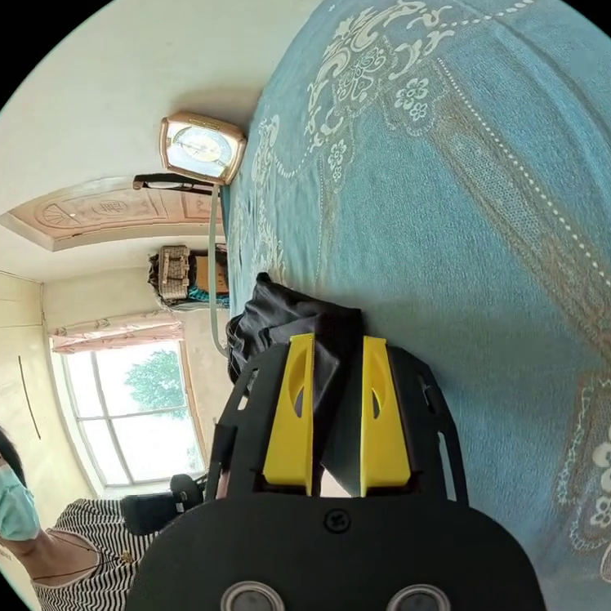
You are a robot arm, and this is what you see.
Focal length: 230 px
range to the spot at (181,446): 132.9 inches.
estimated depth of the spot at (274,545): 1.3 inches.
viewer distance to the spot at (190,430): 136.7 inches.
